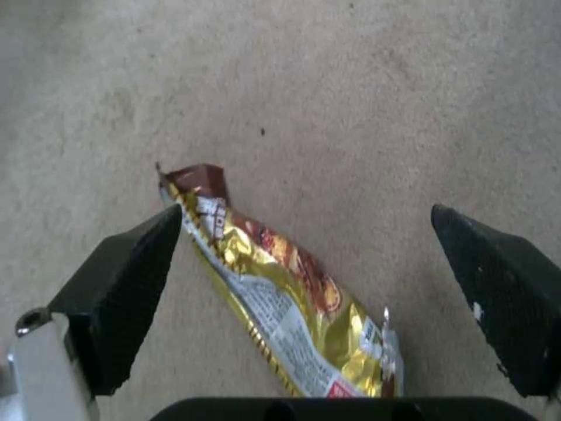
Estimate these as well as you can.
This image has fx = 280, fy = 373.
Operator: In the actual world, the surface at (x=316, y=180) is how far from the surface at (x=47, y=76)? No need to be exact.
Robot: I get 22 centimeters.
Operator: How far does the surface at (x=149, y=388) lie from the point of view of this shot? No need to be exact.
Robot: It's roughly 20 centimeters from the lens.
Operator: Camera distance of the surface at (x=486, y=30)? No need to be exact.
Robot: Roughly 22 centimeters from the viewpoint.
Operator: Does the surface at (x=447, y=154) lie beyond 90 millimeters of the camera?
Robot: Yep.
